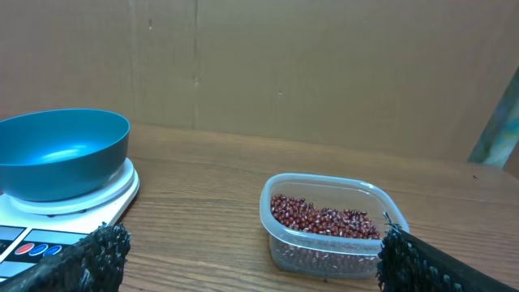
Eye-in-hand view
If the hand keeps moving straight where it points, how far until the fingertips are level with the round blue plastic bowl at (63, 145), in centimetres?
29.2 cm
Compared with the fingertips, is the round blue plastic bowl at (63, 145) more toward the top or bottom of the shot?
Top
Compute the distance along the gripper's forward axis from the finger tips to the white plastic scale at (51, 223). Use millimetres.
161 mm
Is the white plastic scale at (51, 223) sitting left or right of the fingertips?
Left
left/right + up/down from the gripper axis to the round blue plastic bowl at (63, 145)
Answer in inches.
11.9 in to the left, 3.8 in down
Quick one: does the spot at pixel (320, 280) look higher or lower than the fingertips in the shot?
Lower
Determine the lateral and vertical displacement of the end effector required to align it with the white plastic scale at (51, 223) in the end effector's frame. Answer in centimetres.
23.7 cm to the left, 13.6 cm down
